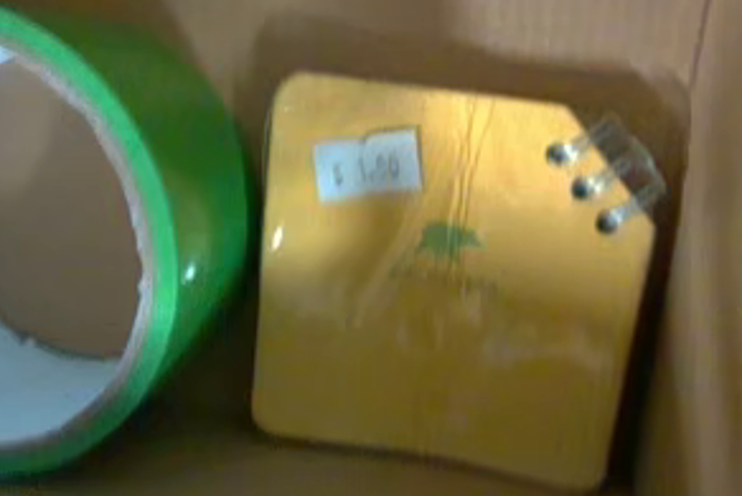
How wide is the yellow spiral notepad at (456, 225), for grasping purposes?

8.0 cm.

